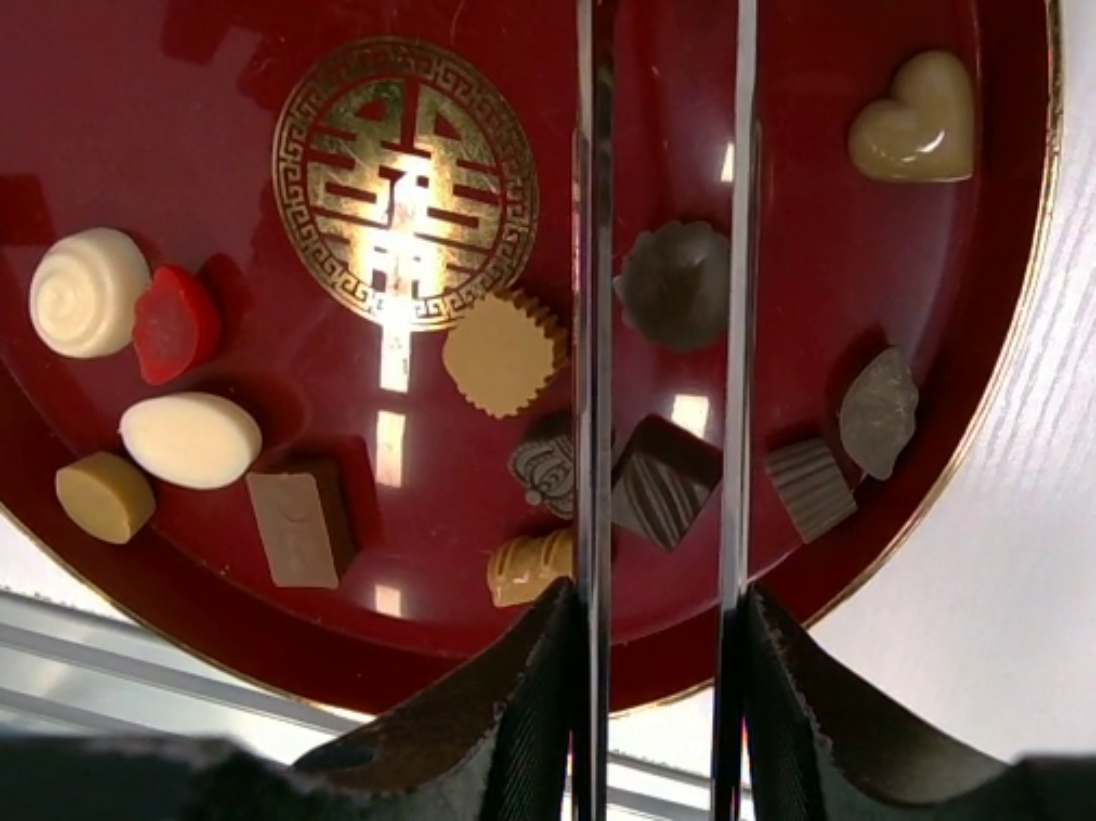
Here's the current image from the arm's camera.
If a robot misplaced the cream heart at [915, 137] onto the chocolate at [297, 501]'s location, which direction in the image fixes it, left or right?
right

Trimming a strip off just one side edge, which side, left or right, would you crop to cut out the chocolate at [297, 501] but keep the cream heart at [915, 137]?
left

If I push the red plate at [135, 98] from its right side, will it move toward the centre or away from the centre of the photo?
away from the centre

